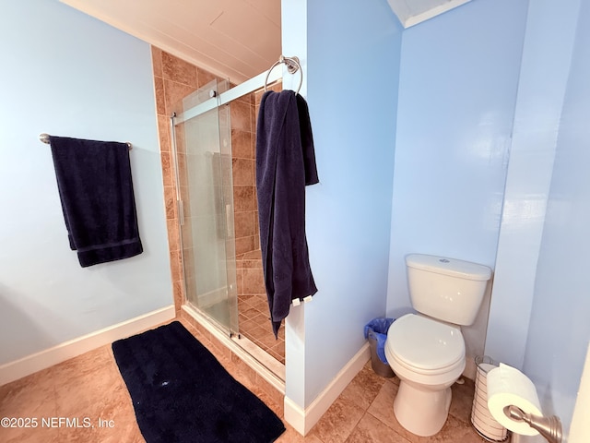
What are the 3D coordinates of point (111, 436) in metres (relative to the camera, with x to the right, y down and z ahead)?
(-0.91, 1.06, 1.14)

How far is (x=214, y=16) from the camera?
1.44 metres

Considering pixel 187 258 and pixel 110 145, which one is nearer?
pixel 110 145

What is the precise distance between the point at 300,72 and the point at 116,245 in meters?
1.73

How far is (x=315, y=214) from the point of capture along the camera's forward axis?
41.3 inches

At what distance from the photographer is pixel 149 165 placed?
1.84 meters

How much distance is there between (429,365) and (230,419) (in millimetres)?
1032

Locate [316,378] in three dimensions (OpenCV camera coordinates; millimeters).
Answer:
(111, 802, 1178)

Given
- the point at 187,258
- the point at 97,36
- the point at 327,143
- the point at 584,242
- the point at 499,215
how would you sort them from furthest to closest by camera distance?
the point at 187,258 > the point at 97,36 > the point at 499,215 > the point at 327,143 > the point at 584,242

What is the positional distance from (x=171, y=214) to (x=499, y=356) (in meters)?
2.47

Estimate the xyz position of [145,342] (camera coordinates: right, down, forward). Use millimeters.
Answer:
(-1150, 930, 1771)

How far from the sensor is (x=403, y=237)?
1622mm

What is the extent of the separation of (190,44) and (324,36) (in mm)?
1309

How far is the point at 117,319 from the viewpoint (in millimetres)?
1806

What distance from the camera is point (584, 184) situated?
2.22ft

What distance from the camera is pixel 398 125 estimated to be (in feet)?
5.08

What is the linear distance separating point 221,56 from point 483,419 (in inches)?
112

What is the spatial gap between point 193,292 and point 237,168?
1.27 metres

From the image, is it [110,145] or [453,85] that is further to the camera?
[110,145]

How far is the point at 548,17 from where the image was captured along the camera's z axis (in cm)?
104

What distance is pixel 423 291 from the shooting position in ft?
4.57

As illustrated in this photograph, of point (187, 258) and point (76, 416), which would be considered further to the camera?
point (187, 258)

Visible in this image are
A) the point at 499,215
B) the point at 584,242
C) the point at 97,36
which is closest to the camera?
the point at 584,242
